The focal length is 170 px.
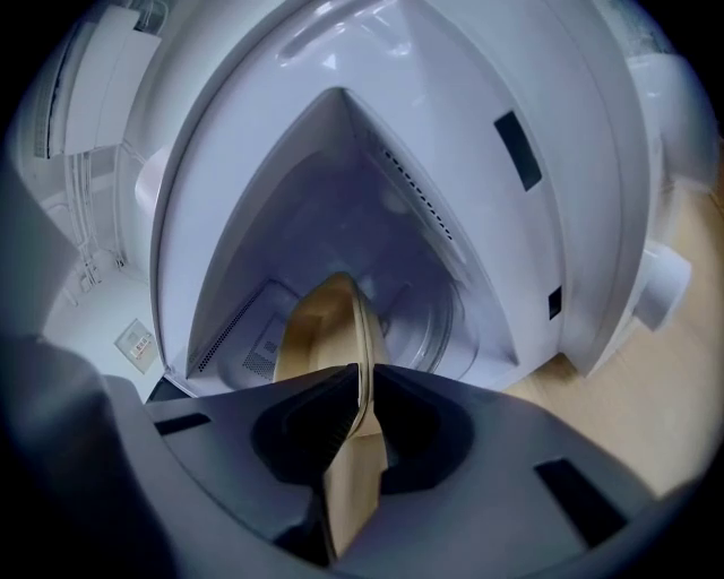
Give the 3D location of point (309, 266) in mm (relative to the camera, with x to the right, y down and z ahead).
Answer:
(-113, -42, 347)

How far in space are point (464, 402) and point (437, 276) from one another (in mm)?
203

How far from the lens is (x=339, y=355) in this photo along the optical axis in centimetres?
15.9

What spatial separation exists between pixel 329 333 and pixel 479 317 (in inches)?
6.15

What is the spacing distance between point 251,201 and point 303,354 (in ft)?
0.557

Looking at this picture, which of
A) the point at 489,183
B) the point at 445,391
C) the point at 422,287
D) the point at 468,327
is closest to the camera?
the point at 489,183

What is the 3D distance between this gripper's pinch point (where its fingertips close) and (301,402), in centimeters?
5.3

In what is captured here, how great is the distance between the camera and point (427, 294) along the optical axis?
0.745ft

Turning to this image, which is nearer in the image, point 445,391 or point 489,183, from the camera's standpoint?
point 489,183

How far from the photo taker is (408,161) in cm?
4.5

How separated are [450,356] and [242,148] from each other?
0.194 meters

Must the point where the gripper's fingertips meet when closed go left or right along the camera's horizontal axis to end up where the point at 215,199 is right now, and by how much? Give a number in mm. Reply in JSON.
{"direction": "left", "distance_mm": 39}

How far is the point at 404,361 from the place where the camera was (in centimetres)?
17.8

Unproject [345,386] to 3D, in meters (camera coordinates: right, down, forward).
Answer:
(-0.010, 0.054, 0.085)

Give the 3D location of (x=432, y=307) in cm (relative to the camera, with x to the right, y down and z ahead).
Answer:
(8.7, 2.6, 20.5)

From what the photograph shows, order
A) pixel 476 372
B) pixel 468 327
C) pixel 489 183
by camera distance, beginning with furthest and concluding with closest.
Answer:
pixel 468 327, pixel 476 372, pixel 489 183

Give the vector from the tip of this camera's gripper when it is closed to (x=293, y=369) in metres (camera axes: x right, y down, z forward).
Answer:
(-0.068, 0.035, 0.058)

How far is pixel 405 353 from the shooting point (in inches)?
7.28

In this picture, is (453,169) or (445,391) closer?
(453,169)

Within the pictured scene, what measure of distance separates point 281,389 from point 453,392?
0.242ft

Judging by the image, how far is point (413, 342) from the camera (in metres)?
0.189

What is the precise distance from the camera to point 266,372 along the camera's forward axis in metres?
0.256

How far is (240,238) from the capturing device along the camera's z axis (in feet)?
0.199

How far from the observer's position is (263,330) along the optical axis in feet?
0.970

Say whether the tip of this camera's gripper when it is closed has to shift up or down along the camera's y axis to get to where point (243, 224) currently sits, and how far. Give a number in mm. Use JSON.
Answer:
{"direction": "up", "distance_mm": 77}

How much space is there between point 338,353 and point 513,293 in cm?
14.8
